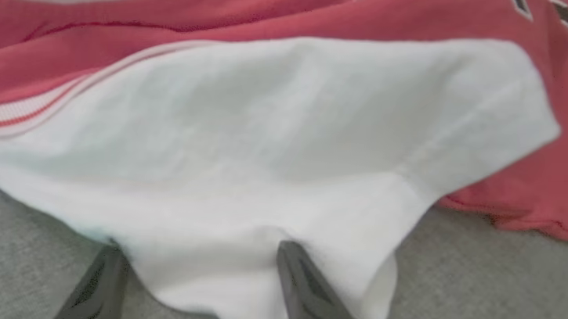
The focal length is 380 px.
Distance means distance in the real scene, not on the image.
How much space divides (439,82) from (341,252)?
0.162 feet

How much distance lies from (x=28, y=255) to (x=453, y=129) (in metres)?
0.115

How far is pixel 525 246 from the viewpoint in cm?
14.7

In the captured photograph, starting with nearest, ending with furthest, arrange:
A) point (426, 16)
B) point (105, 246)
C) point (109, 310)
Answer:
1. point (109, 310)
2. point (105, 246)
3. point (426, 16)

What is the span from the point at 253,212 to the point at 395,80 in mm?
49

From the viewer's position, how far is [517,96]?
0.353ft

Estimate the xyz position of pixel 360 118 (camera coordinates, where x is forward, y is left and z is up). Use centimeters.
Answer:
(11.1, -2.0, 1.0)

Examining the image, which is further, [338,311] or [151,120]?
[151,120]

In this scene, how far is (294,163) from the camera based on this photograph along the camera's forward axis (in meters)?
0.111

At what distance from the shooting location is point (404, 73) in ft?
0.356

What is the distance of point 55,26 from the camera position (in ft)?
0.388

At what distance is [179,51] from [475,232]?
0.376ft

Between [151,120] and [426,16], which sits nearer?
[151,120]

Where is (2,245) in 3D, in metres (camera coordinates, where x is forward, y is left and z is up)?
(0.083, 0.071, -0.021)

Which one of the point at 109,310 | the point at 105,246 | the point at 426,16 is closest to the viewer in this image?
the point at 109,310

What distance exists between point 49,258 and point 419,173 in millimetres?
103

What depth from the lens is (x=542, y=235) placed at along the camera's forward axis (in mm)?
155

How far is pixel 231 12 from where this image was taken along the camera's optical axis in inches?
5.33

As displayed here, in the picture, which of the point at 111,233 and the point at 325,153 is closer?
the point at 111,233

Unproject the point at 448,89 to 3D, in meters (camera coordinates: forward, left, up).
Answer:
(0.111, -0.041, 0.017)

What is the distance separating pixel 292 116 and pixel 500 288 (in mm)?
86

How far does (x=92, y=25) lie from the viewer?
0.122 metres

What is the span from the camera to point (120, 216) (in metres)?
0.093
